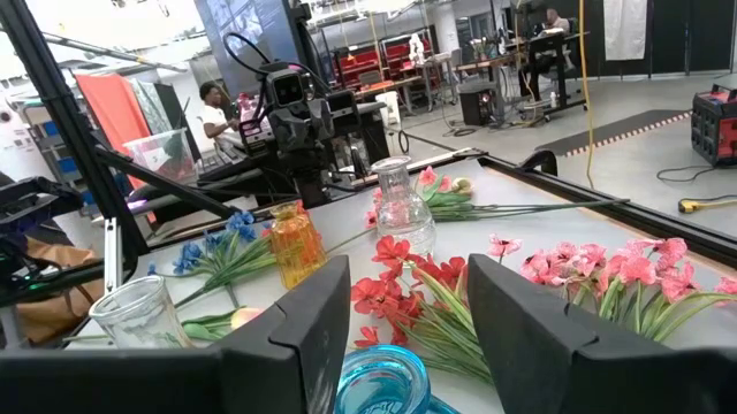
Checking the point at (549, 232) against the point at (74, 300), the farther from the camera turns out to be the point at (74, 300).
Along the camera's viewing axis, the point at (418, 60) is 5.3 metres out.
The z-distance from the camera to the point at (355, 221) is 0.6 metres.
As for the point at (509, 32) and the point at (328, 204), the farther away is the point at (509, 32).
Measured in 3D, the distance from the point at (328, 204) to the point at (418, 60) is 5.0 metres.
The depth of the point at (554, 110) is 4.6 metres.
